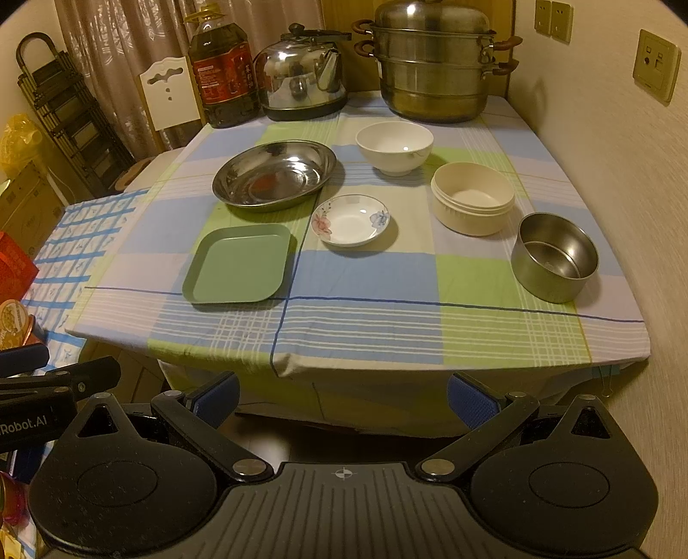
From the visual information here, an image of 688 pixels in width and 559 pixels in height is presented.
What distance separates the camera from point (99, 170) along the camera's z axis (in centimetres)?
174.0

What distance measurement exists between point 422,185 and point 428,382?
31.7cm

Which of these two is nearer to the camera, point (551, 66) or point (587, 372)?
point (587, 372)

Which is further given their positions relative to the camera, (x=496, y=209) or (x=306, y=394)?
(x=306, y=394)

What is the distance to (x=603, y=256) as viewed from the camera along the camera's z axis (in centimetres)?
35.6

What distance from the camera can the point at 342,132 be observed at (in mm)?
629

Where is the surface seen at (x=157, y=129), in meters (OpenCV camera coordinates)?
(-1.067, -0.969, 1.449)

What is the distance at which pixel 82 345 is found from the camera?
0.715 m

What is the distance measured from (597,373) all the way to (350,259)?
0.349 m

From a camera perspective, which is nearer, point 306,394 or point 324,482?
point 324,482

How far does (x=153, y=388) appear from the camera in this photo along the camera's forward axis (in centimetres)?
105.8

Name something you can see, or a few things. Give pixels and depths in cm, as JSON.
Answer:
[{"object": "steel bowl", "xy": [554, 257], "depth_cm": 36.5}]

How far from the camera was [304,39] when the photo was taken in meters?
0.587

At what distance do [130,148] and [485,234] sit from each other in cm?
257.4

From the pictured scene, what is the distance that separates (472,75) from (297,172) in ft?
1.383

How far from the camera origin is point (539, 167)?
0.496m

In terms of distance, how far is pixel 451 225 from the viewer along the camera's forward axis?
405mm

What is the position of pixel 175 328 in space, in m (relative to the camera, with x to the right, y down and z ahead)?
(-0.209, 0.039, 0.366)
